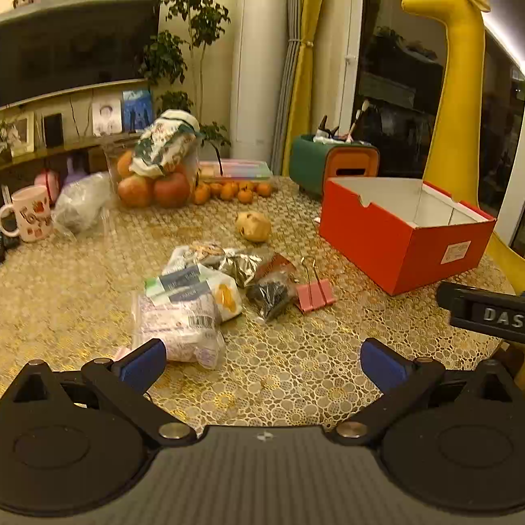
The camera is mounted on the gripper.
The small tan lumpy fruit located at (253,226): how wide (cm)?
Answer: around 6.3 cm
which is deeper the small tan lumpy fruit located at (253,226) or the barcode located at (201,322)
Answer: the small tan lumpy fruit
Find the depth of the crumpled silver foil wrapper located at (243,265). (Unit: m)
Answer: around 0.387 m
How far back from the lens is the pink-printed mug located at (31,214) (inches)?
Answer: around 17.8 in
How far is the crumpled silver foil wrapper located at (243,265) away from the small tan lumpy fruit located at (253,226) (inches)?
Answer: around 4.6 in
